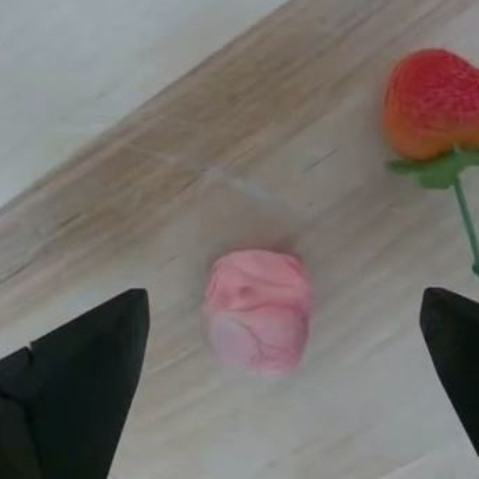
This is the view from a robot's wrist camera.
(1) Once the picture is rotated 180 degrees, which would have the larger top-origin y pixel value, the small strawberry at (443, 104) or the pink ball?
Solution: The small strawberry.
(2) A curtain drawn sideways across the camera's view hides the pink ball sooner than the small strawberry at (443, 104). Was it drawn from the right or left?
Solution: Left.
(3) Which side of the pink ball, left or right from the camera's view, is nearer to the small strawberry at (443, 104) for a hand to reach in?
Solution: Right.
